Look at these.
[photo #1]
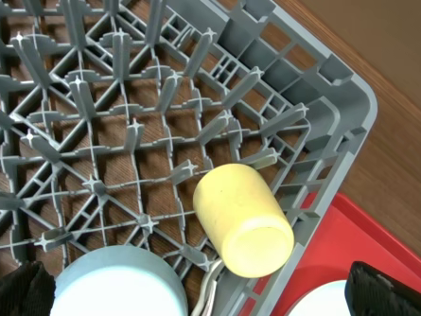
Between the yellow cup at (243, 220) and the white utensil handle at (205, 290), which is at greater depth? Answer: the white utensil handle
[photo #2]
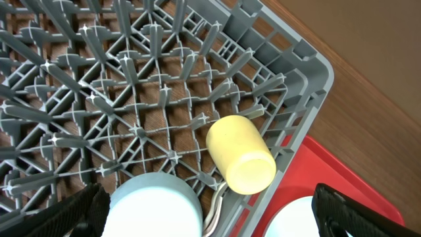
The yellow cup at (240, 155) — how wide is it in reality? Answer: roughly 62 mm
